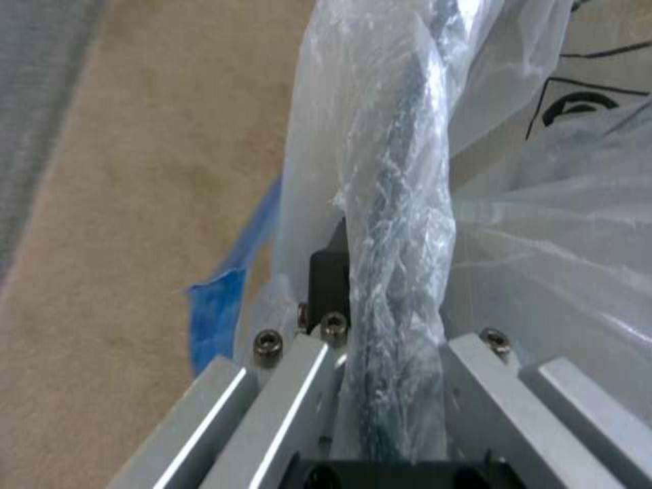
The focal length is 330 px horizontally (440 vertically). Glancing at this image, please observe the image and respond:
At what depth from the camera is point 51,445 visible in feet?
1.337

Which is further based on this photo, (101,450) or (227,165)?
(227,165)

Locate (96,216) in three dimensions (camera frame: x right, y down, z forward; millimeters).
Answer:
(-323, -30, 464)

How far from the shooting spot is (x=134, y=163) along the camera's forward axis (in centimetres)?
48.8

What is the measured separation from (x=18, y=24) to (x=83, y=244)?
0.908 ft

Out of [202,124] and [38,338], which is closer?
[38,338]

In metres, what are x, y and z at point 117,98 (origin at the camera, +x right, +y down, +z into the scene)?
(-0.316, -0.168, 0.498)

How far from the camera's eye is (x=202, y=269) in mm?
484

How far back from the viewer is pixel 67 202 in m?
0.461

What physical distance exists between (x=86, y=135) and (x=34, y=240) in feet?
0.426

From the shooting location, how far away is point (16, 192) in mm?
453

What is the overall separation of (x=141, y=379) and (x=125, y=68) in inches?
13.96

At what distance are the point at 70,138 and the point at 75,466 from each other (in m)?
0.337

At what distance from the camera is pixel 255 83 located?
21.82 inches

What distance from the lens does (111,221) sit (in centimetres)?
46.7

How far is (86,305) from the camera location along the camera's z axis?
442 mm

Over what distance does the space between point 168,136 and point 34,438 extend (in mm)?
342

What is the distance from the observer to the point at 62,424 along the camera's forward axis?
1.357 feet

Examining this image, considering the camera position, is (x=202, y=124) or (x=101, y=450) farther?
(x=202, y=124)

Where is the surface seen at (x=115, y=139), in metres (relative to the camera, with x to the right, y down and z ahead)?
(-0.311, -0.119, 0.488)

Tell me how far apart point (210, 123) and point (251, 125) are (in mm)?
65
